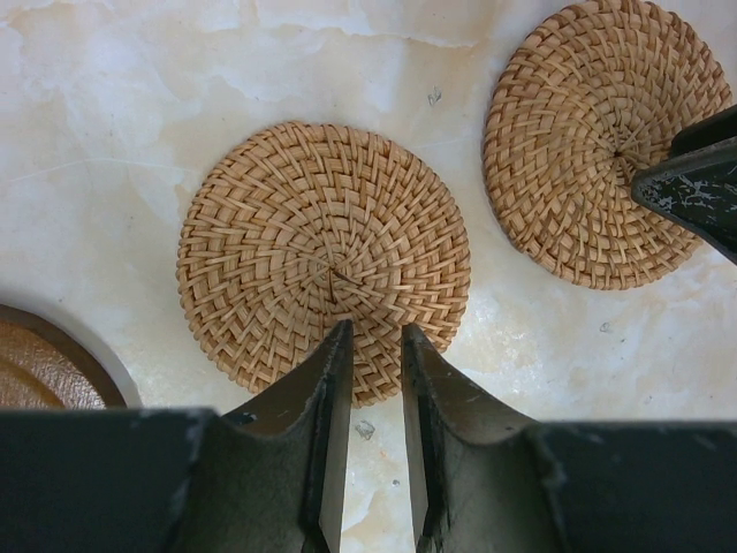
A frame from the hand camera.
depth excess of the point at (369,112) over the point at (301,402): 70 mm
the point at (572,77) camera distance: 160 mm
the point at (2,142) depth beyond the point at (142,499): 104 mm
